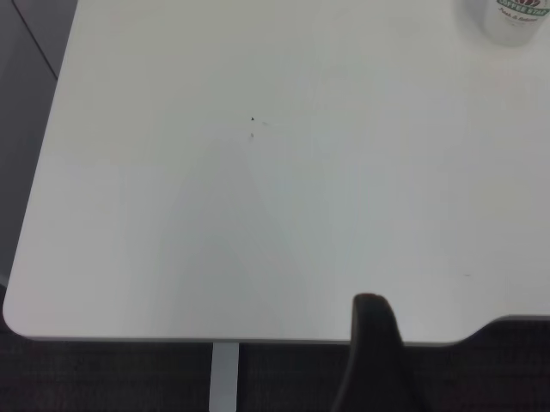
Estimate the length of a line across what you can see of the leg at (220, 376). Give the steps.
Real size ≈ 6.1 cm
Edges: (210, 376), (237, 377)
Size in the image = sqrt((237 - 210)^2 + (377 - 376)^2) = 27 px
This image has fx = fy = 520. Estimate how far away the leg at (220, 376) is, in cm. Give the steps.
Distance = focal length * real size / size in the image = 520 * 6.1 / 27 = 117.5 cm
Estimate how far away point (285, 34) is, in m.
0.624
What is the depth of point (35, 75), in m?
1.012
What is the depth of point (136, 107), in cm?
57.9
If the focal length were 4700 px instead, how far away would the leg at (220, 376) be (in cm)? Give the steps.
Distance = focal length * real size / size in the image = 4700 * 6.1 / 27 = 1061.9 cm
